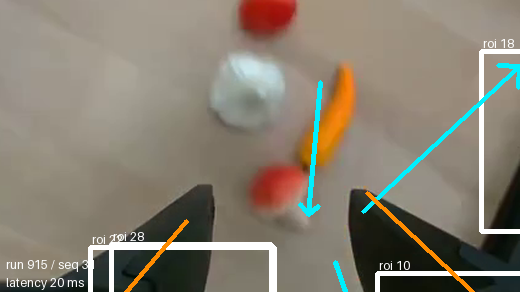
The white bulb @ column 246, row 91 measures 1.4 in across.
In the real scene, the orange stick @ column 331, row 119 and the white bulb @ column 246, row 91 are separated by 1.8 in, point to point.
